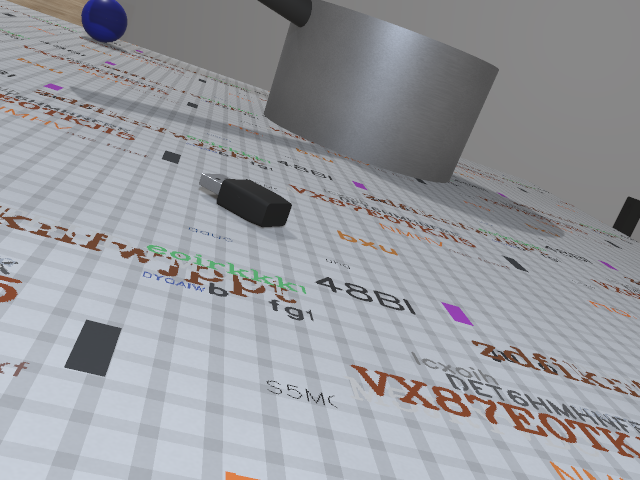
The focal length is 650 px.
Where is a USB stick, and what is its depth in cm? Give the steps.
Location: (248, 200)
Opposite edges: (201, 177), (286, 219)
Span in pixels = sqrt((286 - 201)^2 + (219 - 177)^2) = 95 px
Actual span: about 3.6 cm
Distance = focal length * actual span / span in pixels = 650 * 3.6 / 95 = 24.6 cm
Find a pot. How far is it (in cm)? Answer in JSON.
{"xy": [375, 89], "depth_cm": 45.5}
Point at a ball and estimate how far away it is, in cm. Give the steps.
Location: (104, 20)
Opposite edges: (82, 21), (126, 21)
Span in pixels = 126 - 82 = 44 px
Actual span: about 3.8 cm
Distance = focal length * actual span / span in pixels = 650 * 3.8 / 44 = 56.1 cm
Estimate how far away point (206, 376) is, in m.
0.125
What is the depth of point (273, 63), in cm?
409.8
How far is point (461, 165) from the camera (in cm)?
70.2
